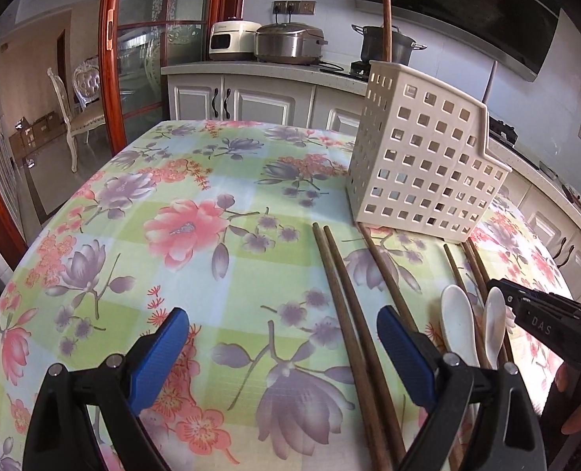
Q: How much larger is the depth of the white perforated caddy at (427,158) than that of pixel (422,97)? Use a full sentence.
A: The camera's distance to the white perforated caddy at (427,158) is greater than its distance to pixel (422,97) by 1.3 in.
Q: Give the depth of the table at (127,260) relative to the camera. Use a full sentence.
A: The z-distance from the camera to the table at (127,260) is 6.4 in.
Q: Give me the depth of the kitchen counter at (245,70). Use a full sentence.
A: The camera is separated from the kitchen counter at (245,70) by 27.7 in.
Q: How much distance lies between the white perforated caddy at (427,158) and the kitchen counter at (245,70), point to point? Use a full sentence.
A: The Euclidean distance from the white perforated caddy at (427,158) to the kitchen counter at (245,70) measures 31.2 in.
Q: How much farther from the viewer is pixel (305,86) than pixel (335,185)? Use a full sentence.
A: The distance from the camera to pixel (305,86) exceeds that to pixel (335,185) by 15.4 in.
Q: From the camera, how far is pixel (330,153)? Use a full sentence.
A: From the lens, pixel (330,153) is about 13.7 in away.
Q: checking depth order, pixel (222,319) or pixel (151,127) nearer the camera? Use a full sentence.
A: Between pixel (222,319) and pixel (151,127), the one more in the foreground is pixel (222,319).
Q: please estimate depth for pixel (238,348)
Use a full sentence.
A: In camera coordinates, pixel (238,348) has a depth of 5.1 in.
